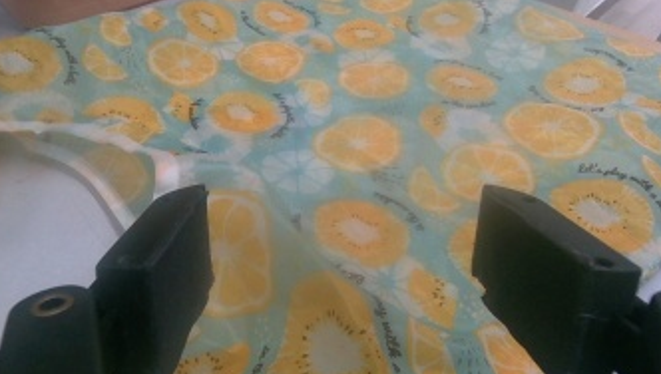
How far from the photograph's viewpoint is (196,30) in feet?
1.070

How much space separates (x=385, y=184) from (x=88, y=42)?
0.714 feet

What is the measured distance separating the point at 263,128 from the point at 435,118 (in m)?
0.108

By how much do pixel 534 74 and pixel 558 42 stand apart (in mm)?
53

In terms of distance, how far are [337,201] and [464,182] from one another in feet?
0.239

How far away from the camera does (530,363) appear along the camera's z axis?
0.578 ft

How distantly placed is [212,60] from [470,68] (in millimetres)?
189

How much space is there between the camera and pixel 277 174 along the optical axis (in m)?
0.242

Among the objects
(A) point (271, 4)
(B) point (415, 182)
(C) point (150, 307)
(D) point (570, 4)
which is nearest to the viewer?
(C) point (150, 307)

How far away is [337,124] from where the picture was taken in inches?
10.90

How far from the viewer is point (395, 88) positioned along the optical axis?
0.302 meters

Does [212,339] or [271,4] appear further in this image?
[271,4]

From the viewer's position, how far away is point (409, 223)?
0.728ft

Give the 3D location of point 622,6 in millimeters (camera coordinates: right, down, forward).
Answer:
(1272, -788, 1967)

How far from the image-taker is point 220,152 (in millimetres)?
251

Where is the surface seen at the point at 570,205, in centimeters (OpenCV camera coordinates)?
(12.6, 1.0, 23.5)

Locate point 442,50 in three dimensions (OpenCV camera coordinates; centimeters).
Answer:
(8.6, -10.5, 34.1)

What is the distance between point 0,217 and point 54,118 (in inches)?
2.53

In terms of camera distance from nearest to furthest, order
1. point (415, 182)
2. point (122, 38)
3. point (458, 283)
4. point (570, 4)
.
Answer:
1. point (458, 283)
2. point (415, 182)
3. point (122, 38)
4. point (570, 4)

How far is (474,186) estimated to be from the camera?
0.242 m

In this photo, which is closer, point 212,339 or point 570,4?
point 212,339

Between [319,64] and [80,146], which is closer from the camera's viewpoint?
[80,146]

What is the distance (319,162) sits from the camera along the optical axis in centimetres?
25.2
